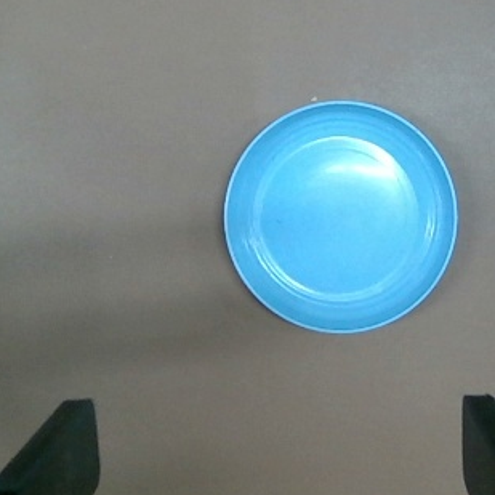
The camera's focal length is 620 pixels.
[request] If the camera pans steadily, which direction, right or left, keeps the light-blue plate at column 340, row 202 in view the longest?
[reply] right
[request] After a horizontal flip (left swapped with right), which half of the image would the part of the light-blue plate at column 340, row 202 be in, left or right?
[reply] left
